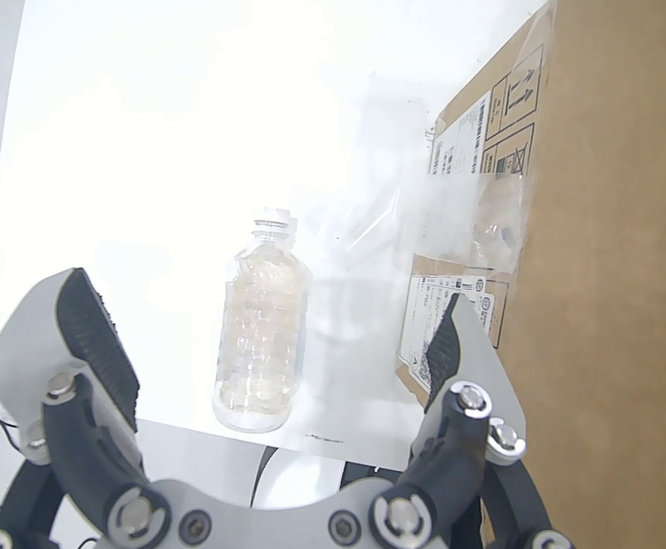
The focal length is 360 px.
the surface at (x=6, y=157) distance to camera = 28.9 centimetres
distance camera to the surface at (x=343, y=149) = 32.3 centimetres
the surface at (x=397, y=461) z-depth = 34.6 centimetres
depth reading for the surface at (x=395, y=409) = 34.3 centimetres
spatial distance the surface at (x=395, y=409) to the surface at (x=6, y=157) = 45.1 centimetres
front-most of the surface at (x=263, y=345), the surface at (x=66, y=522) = The surface at (x=263, y=345)
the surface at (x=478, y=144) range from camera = 24.0 centimetres
